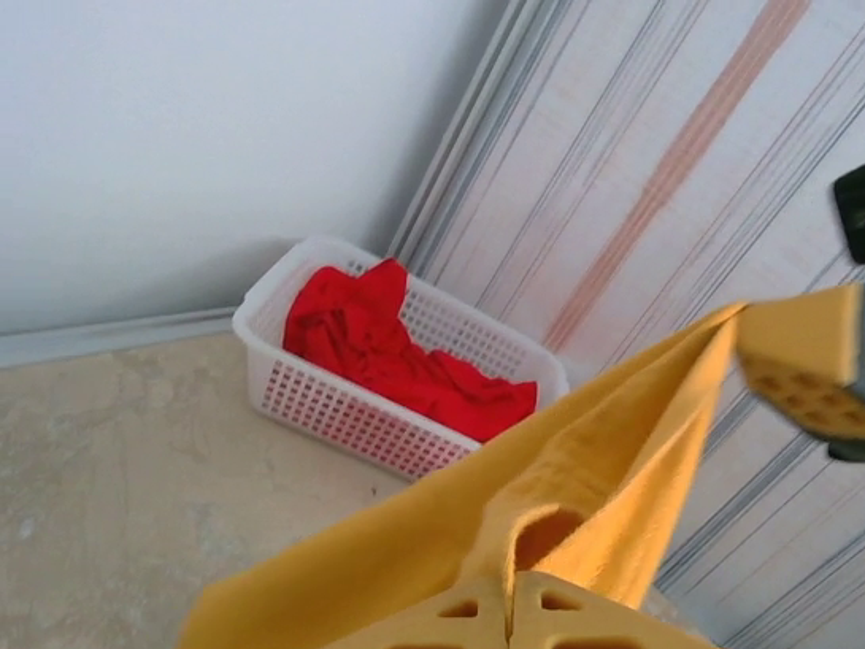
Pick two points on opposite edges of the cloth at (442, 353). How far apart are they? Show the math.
Physical span ≈ 29.3 cm
Edge pixels: (303, 288), (536, 398)
Apparent span = √((536 − 303)² + (398 − 288)²) = 258 px
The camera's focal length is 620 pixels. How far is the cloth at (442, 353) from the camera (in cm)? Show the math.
Distance from the camera = focal length × physical span / apparent span = 620 × 29.3 / 258 = 70.4 cm
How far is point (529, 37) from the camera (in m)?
0.735
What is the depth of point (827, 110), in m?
0.599
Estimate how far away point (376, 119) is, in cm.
76.6
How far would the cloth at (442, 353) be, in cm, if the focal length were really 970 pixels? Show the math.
Distance from the camera = focal length × physical span / apparent span = 970 × 29.3 / 258 = 110.2 cm
